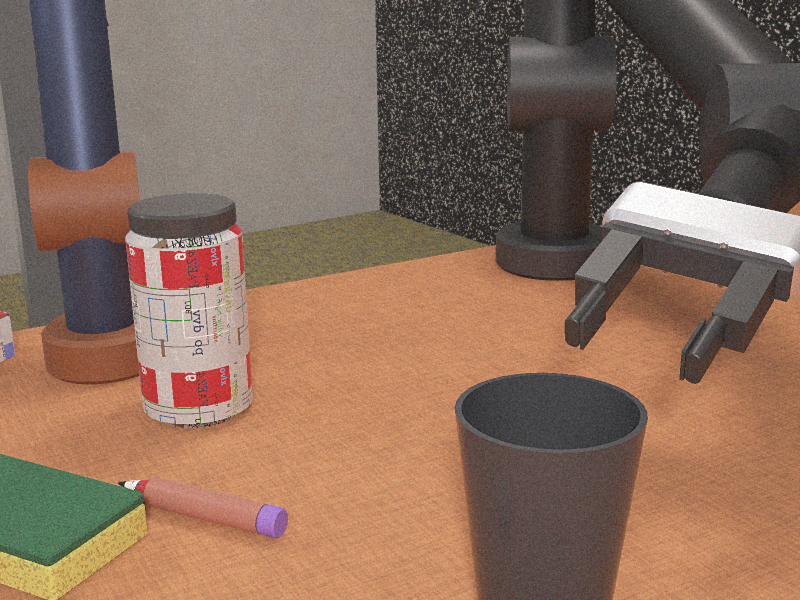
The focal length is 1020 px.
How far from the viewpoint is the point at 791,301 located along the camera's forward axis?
3.047ft

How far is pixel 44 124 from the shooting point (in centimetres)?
74.4

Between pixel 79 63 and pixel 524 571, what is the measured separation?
50.0 cm

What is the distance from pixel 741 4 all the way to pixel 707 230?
2.613m

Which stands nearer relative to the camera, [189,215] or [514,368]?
[189,215]

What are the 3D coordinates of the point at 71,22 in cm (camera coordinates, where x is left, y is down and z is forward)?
(23.4, -19.8, 72.6)

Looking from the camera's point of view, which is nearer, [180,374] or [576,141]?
[180,374]

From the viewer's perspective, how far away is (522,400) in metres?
0.483

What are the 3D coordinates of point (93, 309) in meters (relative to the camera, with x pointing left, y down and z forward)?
(0.231, 0.007, 0.767)

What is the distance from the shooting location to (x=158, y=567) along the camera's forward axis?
53.4 centimetres

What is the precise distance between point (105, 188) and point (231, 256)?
13.3 centimetres

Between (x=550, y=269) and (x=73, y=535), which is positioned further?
(x=550, y=269)

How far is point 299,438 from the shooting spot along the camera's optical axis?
2.220 feet

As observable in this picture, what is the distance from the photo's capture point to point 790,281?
577 mm

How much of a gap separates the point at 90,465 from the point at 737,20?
557mm

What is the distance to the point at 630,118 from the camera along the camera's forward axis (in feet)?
11.082

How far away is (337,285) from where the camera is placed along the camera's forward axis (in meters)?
0.996

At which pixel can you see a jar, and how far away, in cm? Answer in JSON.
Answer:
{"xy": [189, 309], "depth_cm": 66.1}
